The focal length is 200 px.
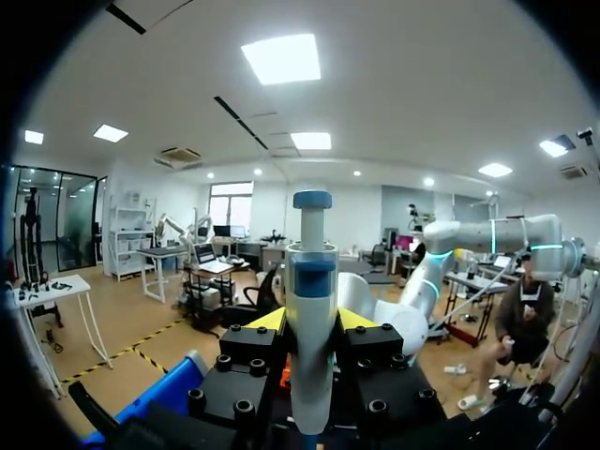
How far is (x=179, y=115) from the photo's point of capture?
183.2 centimetres

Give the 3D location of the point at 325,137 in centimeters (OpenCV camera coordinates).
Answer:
(23.9, -147.2, 276.2)

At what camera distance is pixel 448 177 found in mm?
3576

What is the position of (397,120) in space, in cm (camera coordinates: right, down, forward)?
(112.0, -145.4, 205.8)

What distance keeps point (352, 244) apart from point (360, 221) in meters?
0.646

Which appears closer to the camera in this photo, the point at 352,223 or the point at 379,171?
the point at 379,171

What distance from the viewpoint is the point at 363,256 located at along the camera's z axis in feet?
15.987

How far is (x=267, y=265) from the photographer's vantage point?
13.234 ft

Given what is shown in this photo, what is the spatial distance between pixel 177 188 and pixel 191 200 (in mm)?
729

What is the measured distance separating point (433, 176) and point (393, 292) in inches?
109.00

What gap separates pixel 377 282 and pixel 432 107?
6.640 ft

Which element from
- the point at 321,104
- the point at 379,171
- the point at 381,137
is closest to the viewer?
the point at 321,104

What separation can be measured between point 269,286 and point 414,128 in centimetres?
263.7

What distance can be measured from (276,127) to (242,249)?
3.624 m

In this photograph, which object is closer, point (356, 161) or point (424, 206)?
point (356, 161)

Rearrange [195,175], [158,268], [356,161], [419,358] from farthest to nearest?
[195,175]
[356,161]
[158,268]
[419,358]

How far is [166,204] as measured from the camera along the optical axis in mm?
4178

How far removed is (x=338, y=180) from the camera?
17.178 ft

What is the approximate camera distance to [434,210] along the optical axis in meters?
5.059

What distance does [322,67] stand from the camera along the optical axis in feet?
4.246

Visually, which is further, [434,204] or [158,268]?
[434,204]

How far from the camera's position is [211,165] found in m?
3.881

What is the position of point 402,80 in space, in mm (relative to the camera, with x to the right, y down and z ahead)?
(862, -1439, 1286)
